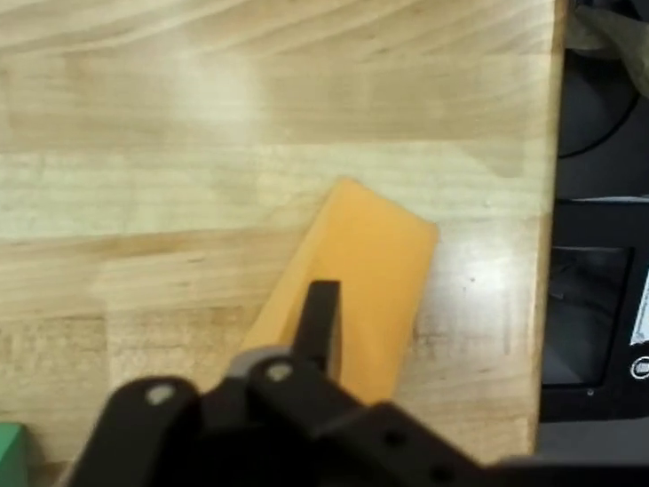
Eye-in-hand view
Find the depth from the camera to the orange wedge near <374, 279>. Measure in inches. Roughly 8 in
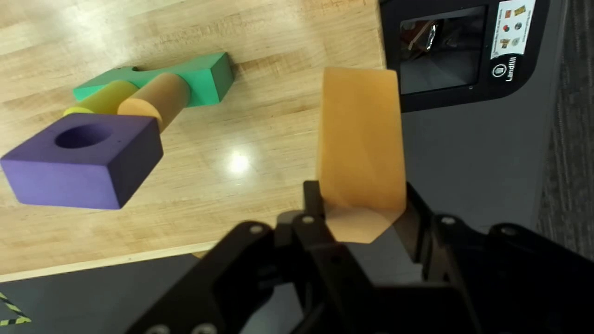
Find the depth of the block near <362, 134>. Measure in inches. Roughly 7 in
